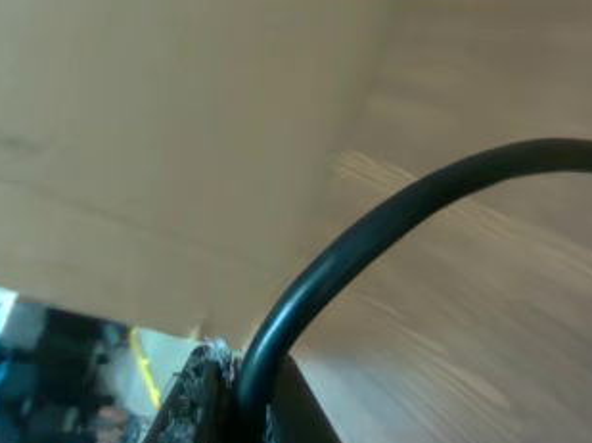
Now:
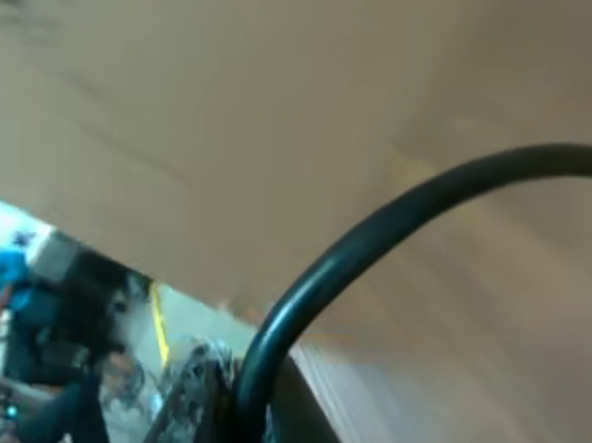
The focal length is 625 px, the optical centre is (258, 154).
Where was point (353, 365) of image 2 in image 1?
[332, 367]
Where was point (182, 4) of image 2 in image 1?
[91, 41]
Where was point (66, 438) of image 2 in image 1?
out of view
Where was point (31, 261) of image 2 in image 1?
[1, 333]
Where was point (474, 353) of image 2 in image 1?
[443, 330]
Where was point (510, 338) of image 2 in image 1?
[474, 307]
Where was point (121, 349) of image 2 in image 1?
[111, 402]
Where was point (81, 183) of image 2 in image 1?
[22, 241]
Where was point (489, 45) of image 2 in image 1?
[402, 27]
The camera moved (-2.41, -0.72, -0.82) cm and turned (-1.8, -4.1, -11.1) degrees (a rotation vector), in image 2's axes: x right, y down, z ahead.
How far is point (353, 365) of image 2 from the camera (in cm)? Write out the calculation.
Match in image 1: (332, 367)
Lens distortion: small
Without the rotation = (332, 367) rotated by (1.8, 4.1, 11.1) degrees = (336, 362)
Parallax in x = 336 − 353 = -17 px
Pixels from centre = 336 − 258 = 78 px
Depth = (focal length × move right − pixels from centre × move ahead) ÷ parallax = (625 × (-2.41) − 78 × (-0.82)) ÷ (-17) = (-1506.25 − (-63.96)) ÷ (-17) = -1442.29 ÷ (-17) = 84.8 cm
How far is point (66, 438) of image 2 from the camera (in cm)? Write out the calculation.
Match in image 1: out of view, so can't triangulate
Estimated depth ≈ 181.7 cm
